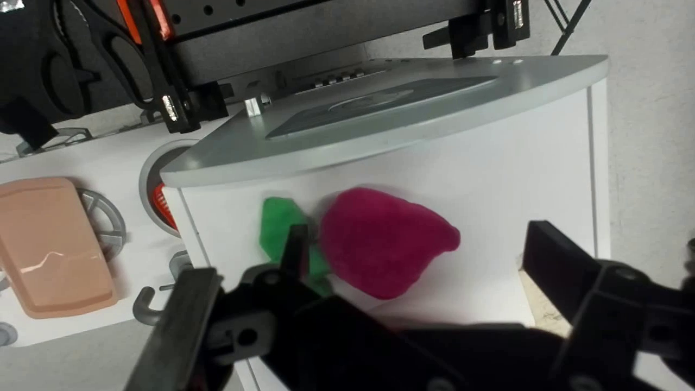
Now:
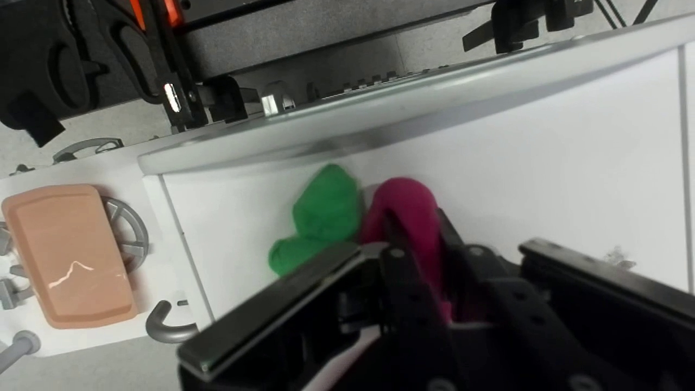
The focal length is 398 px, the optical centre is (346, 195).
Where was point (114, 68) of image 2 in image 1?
[106, 75]
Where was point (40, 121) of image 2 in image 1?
[31, 125]
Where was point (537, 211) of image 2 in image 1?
[483, 206]
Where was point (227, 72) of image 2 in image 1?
[215, 80]
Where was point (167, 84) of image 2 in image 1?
[165, 96]
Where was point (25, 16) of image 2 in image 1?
[15, 26]
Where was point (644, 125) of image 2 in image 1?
[562, 140]
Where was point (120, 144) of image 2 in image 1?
[89, 135]
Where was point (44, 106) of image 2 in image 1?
[36, 111]
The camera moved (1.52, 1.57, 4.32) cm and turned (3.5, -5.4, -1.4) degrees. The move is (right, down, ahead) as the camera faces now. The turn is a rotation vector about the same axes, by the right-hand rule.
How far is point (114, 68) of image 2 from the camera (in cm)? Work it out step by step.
Same point in image 1: (106, 75)
Lens distortion: small
Corrected for the turn = (106, 75) rotated by (-3.5, 5.4, 1.4) degrees = (160, 101)
Disparity in x = 160 - 114 = 46 px
Pixels from centre = 160 - 346 = -186 px
Depth = (focal length * move right - pixels from centre * move ahead) / disparity = (398 * 1.52 - (-186) * 4.32) / 46 = (604.96 - (-803.52)) / 46 = 1408.48 / 46 = 30.6 cm
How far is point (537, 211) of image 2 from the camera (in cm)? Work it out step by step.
Same point in image 1: (483, 206)
Lens distortion: small
Corrected for the turn = (483, 206) rotated by (-3.5, 5.4, 1.4) degrees = (527, 235)
Disparity in y = 235 - 211 = 24 px
Pixels from centre = 235 - 195 = 40 px
Depth = (focal length * move down - pixels from centre * move ahead) / disparity = (398 * 1.57 - 40 * 4.32) / 24 = (624.86 - 172.8) / 24 = 452.06 / 24 = 18.8 cm
